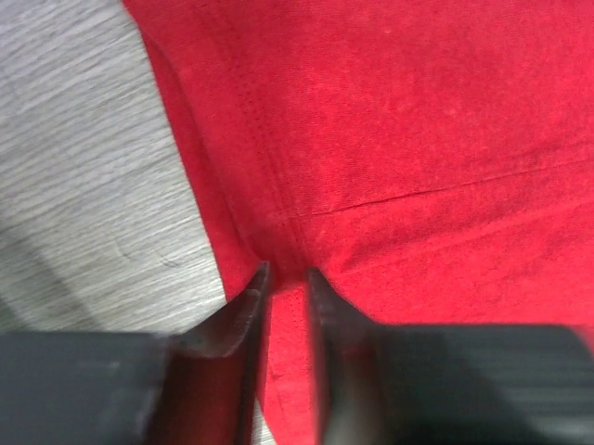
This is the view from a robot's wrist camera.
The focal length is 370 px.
The gap from the gripper tips to the red cloth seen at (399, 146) is around 6.6 cm.
